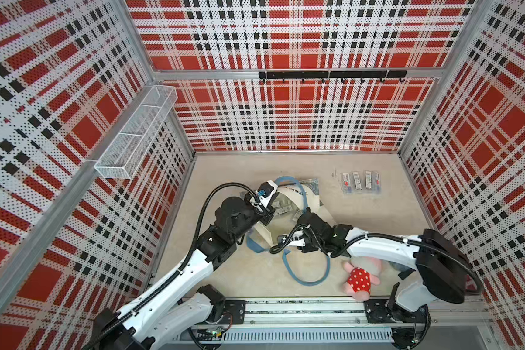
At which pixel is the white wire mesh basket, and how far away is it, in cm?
(121, 160), 69.4 cm
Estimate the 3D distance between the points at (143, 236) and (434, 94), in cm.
133.9
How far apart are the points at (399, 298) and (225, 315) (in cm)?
54.4
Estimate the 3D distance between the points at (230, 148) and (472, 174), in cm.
111.0
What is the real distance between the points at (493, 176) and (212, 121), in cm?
115.9
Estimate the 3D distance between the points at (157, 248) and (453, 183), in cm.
125.1
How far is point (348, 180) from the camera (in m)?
1.094
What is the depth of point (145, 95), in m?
0.845
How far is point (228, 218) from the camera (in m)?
0.519
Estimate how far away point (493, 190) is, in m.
0.721
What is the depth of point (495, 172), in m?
0.715
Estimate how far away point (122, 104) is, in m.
0.771
